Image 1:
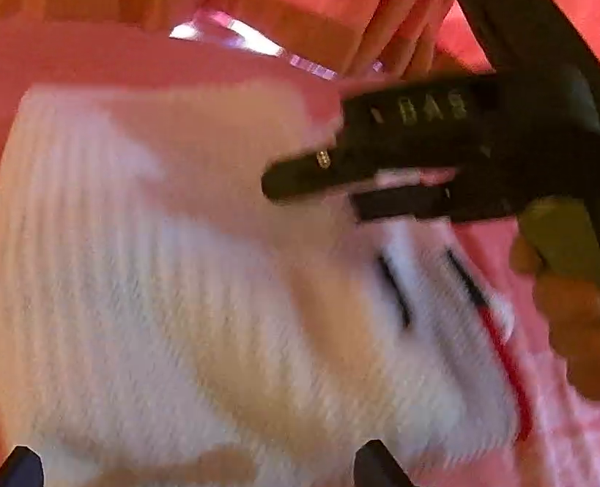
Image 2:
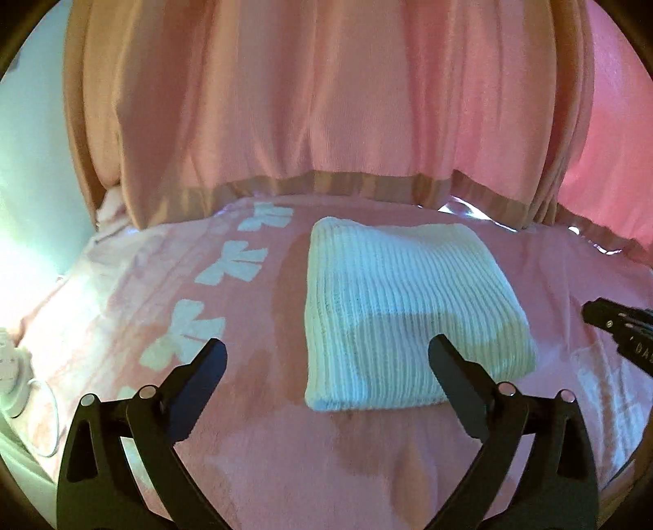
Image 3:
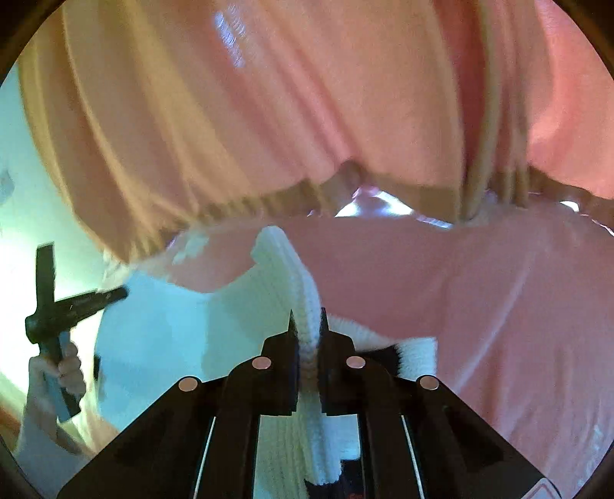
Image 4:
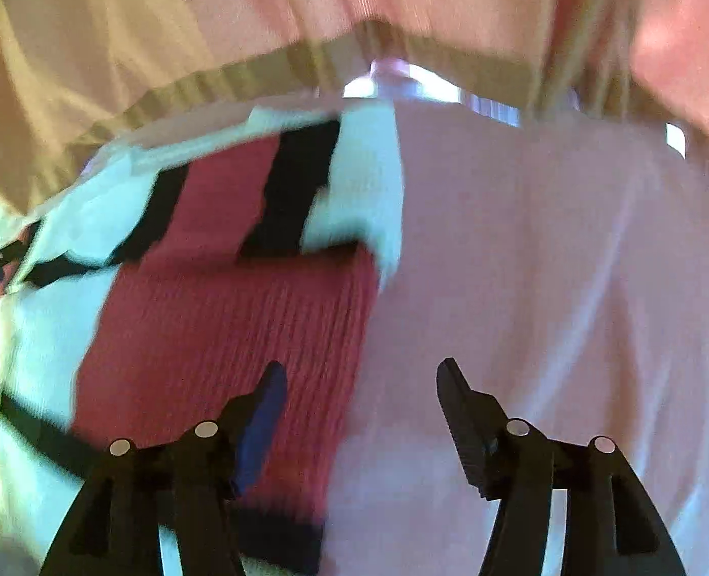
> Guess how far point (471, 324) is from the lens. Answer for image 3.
Approximately 21.4 cm.
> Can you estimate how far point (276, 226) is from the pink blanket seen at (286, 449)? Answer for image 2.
Approximately 36.3 cm.
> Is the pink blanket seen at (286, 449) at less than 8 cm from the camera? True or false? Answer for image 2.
False.
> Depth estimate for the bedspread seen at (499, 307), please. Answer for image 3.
The bedspread seen at (499, 307) sits about 21.0 cm away.
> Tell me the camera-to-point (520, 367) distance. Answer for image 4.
15.5 cm.
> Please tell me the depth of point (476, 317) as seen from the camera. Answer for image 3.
21.6 cm, roughly.
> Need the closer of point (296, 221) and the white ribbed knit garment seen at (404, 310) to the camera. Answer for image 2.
The white ribbed knit garment seen at (404, 310) is the nearer one.
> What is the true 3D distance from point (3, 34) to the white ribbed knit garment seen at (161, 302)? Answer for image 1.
Best guess: 40.8 cm.
